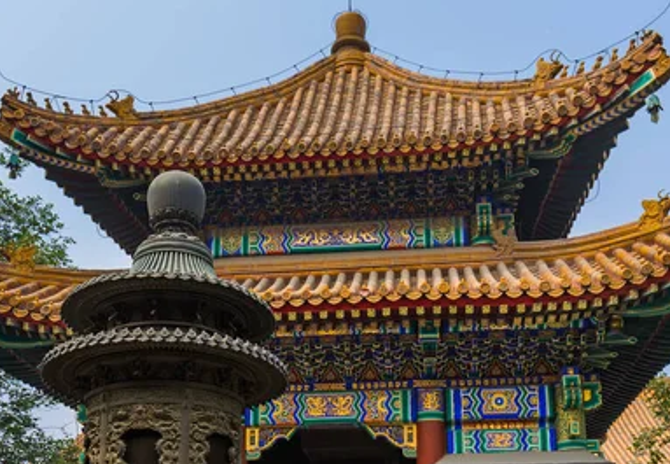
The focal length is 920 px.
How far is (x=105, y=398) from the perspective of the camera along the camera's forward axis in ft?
16.7

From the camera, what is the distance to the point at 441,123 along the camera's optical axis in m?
11.0

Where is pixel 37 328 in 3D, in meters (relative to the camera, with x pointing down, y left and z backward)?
(0.92, 2.83, -8.62)

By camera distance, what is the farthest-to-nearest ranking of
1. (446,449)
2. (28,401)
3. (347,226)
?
(28,401)
(347,226)
(446,449)

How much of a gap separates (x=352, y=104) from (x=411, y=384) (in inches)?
175

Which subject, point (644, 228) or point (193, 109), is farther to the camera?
point (193, 109)

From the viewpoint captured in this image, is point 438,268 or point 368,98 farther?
point 368,98

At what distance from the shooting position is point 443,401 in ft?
30.2

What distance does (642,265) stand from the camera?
8.43 metres

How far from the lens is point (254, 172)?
10.2 metres

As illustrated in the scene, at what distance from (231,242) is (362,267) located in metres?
1.70

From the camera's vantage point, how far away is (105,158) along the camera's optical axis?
33.2 feet

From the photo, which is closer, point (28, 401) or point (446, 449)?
point (446, 449)

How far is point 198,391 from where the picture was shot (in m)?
5.08

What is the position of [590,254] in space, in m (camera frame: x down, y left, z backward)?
(0.24, -2.62, -9.66)

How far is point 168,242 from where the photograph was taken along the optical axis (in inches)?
214

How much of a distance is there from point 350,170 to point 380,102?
2.36 metres

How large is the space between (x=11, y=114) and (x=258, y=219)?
303 cm

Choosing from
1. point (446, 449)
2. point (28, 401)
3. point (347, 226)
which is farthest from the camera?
point (28, 401)

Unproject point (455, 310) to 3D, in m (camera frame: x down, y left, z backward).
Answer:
(0.72, -1.10, -8.48)

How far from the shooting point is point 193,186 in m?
5.74

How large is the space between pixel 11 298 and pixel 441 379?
170 inches

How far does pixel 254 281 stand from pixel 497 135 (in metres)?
3.01
